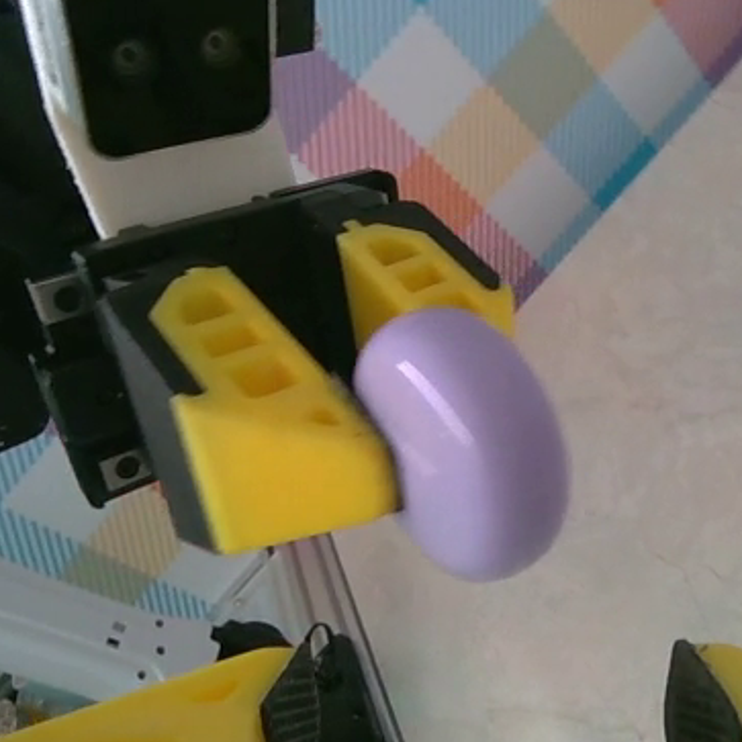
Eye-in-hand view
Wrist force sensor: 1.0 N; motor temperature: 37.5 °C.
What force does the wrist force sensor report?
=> The wrist force sensor reports a force of 1.0 N.
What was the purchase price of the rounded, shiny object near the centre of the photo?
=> The purchase price of that object cannot be determined from the photo.
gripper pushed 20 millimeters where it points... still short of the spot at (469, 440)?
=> yes
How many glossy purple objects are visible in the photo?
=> There is one glossy purple object visible.
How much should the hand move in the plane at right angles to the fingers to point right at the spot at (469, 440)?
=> 3 millimeters to the left, then 9 millimeters up
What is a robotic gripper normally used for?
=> A robotic gripper is normally used for grasping, holding and moving objects.
